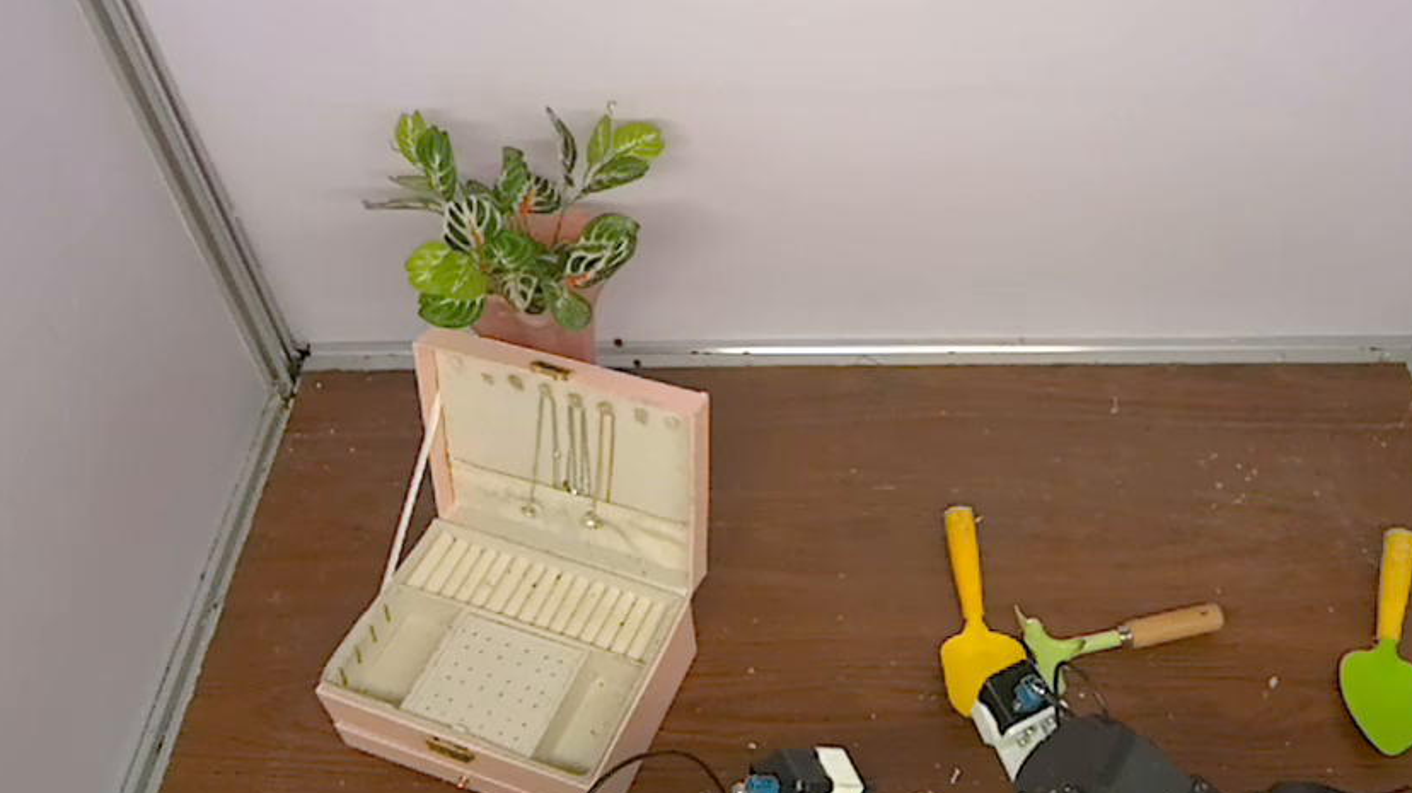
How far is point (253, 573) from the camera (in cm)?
109.5
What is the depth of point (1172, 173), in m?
1.117
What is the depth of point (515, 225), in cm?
101.7
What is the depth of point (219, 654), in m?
1.037
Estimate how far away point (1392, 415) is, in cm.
119.6
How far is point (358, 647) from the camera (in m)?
0.945
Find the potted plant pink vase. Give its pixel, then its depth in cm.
(519, 260), 90.6 cm
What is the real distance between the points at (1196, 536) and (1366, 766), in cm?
23.7
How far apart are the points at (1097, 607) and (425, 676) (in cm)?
54.6
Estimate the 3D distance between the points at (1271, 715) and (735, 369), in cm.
58.4
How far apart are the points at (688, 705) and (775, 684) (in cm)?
7.2
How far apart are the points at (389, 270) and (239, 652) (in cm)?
38.6
